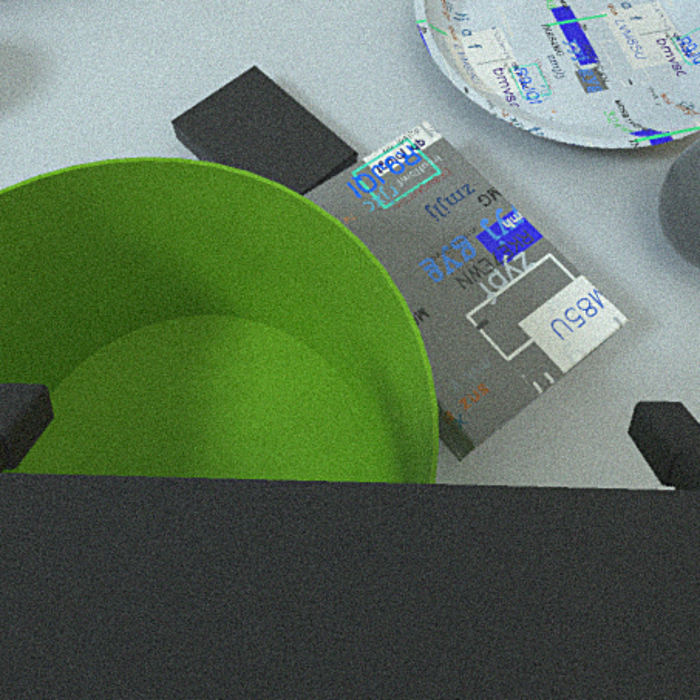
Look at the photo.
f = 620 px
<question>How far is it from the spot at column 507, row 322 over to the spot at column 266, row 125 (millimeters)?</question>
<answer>129 millimetres.</answer>
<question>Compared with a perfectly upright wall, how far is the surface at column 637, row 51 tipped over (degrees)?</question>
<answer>90°.</answer>
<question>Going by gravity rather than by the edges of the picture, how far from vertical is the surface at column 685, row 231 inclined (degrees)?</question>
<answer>1°.</answer>
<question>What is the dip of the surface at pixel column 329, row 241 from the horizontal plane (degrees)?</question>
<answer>89°.</answer>
